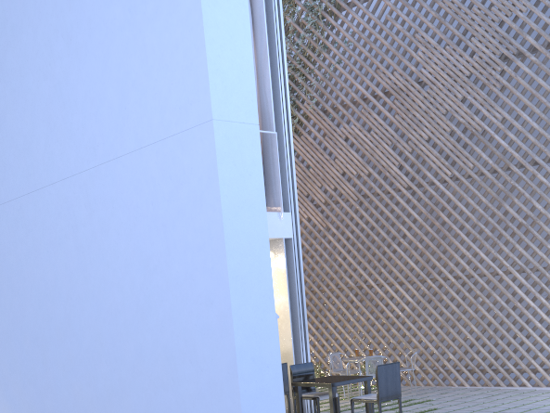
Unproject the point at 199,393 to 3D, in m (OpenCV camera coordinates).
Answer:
(-0.28, 0.66, 2.73)

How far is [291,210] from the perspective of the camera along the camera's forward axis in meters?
5.40

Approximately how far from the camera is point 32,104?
144 inches

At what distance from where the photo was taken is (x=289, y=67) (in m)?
7.76

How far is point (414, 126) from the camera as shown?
22.3ft

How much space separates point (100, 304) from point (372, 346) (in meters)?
5.80

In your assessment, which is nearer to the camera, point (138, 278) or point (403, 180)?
point (138, 278)

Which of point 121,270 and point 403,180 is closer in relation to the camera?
point 121,270

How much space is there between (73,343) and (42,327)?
316 millimetres

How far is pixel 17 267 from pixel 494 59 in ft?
13.2

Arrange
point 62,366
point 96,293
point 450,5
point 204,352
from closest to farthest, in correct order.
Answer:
point 204,352, point 96,293, point 62,366, point 450,5

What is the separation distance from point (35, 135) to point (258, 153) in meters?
1.32

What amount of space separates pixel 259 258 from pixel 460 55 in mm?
4374

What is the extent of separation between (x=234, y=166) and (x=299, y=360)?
2.85 metres

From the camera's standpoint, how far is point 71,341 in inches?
137

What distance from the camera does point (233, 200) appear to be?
267 cm

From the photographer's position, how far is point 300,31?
768 centimetres

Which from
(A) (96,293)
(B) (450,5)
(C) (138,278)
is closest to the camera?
(C) (138,278)

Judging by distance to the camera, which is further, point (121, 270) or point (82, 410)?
point (82, 410)

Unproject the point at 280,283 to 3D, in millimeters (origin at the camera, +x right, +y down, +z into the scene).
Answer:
(35, 511, 5327)

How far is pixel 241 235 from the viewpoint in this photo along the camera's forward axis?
8.75 feet

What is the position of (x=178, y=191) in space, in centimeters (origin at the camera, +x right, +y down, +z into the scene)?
(-33, -4, 282)

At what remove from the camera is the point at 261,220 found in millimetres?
2733
